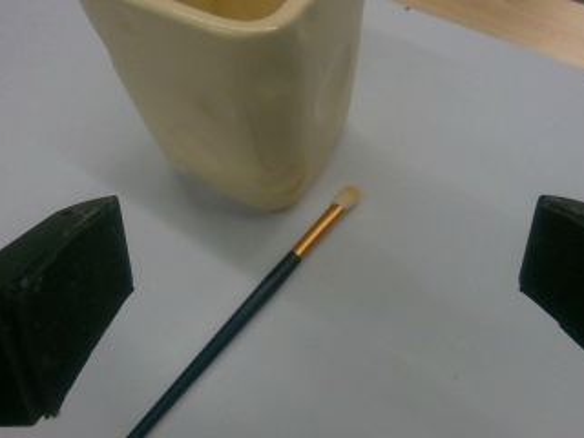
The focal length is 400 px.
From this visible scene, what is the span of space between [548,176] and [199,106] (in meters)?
0.186

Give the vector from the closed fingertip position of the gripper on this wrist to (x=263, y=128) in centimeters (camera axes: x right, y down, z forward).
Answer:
(-2.0, -3.9, 3.2)

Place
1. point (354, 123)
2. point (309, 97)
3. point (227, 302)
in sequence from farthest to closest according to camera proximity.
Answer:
point (354, 123)
point (227, 302)
point (309, 97)

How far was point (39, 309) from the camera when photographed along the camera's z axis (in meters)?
0.062

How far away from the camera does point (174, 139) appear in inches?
7.03

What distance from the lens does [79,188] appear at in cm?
21.9

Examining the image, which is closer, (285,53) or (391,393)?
(285,53)

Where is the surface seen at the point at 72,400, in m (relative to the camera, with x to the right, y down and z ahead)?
(-0.095, 0.078, 0.171)

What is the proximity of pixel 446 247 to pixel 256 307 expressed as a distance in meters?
0.097

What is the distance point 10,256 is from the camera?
6.5cm

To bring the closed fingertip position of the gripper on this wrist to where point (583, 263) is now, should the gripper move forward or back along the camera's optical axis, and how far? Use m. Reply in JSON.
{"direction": "back", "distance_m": 0.038}

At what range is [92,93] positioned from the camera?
9.85 inches

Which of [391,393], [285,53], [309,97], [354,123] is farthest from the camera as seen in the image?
[354,123]

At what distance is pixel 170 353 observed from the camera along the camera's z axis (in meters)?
0.178

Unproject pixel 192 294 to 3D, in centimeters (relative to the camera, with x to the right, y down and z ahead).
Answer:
(-4.7, 3.6, 19.0)

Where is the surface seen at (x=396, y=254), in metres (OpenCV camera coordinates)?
(0.052, 0.018, 0.195)

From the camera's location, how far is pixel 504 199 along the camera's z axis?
0.206 meters

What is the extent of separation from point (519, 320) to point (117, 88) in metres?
0.260

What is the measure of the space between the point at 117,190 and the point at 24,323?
0.171 metres

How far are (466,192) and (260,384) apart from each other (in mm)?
141

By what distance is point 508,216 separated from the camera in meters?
0.202

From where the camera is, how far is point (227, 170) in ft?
0.584

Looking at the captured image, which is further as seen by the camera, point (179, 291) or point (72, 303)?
point (179, 291)

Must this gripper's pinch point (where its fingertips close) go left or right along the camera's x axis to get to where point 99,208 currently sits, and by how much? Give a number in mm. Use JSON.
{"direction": "left", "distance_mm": 49}

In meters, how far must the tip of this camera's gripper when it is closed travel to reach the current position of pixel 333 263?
0.084

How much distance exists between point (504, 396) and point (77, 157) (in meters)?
0.247

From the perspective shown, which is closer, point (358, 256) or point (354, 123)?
point (358, 256)
